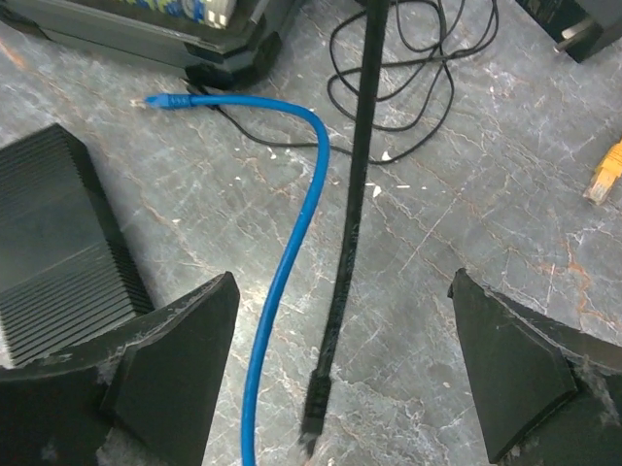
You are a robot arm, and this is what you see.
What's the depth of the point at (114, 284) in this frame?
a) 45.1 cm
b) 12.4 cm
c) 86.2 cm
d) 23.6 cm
d) 23.6 cm
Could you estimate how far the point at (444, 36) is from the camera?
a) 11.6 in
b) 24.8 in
a) 11.6 in
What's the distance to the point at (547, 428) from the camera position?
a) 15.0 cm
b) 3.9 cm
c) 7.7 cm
c) 7.7 cm
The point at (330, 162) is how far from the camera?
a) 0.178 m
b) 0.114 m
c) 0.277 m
c) 0.277 m
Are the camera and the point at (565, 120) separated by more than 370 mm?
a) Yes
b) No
b) No
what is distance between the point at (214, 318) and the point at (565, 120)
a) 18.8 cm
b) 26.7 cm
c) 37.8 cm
b) 26.7 cm
